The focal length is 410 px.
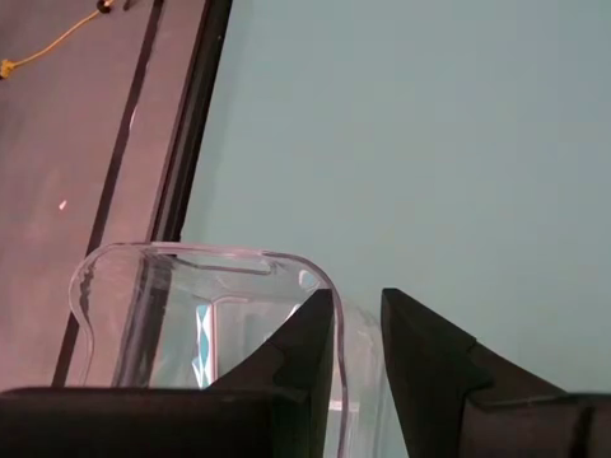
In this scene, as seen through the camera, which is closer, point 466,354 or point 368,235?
point 466,354

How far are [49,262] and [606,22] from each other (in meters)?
2.03

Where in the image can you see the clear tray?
[162, 312]

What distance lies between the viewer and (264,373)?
6.2 centimetres

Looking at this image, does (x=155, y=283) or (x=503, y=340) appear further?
(x=155, y=283)

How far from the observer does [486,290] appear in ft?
0.80

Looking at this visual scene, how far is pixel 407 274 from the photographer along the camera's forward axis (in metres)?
0.27

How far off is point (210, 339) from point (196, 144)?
0.17m

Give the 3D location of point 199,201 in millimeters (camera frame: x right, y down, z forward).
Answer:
(-92, -24, 362)

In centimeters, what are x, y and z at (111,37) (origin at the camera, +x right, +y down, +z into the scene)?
(-97.2, -96.0, 208.5)

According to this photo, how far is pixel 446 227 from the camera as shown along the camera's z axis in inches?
10.42

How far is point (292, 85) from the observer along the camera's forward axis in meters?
0.35

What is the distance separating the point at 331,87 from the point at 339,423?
0.25 metres

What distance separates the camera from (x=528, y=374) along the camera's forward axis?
2.45 inches

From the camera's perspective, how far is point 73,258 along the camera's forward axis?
1732mm

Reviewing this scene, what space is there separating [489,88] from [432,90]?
0.127 feet

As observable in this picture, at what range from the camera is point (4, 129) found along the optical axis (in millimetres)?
2257

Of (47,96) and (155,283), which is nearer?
(155,283)
